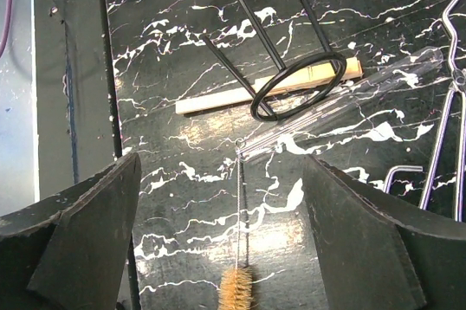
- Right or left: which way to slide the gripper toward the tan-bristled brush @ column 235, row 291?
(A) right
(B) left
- (A)
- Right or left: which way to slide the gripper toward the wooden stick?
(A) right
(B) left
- (A)
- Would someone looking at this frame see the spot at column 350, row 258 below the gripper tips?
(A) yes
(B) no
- (A)
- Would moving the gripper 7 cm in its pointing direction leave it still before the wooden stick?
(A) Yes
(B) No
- (A)
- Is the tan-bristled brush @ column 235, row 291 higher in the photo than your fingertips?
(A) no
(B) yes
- (A)
